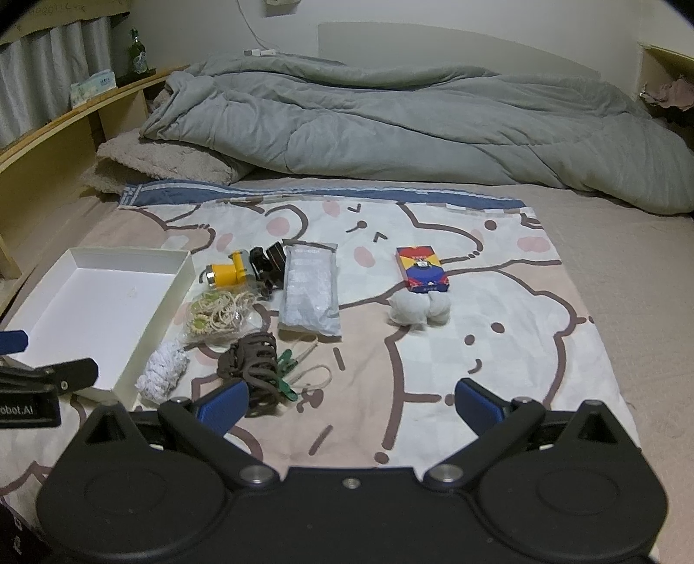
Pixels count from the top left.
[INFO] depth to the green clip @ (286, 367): 36 cm.
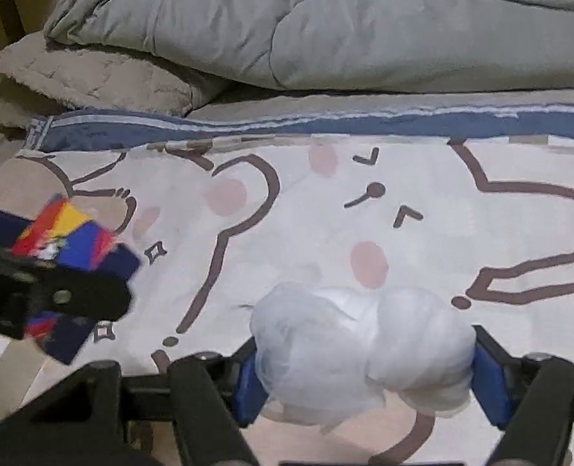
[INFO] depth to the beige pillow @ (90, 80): 69 cm.
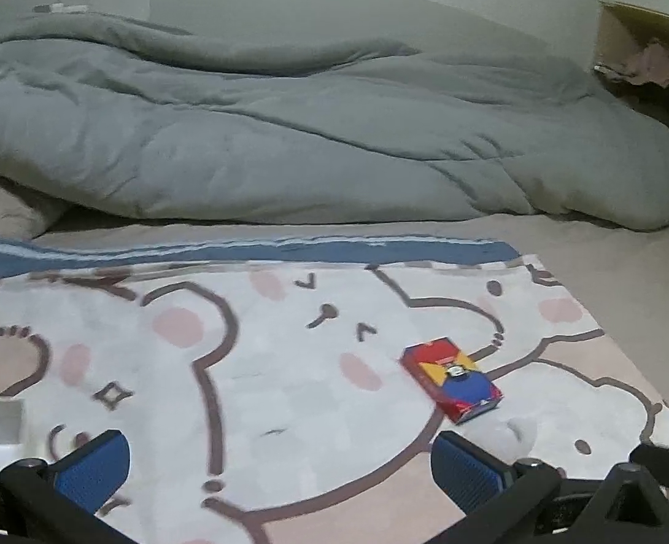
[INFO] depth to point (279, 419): 35 cm.
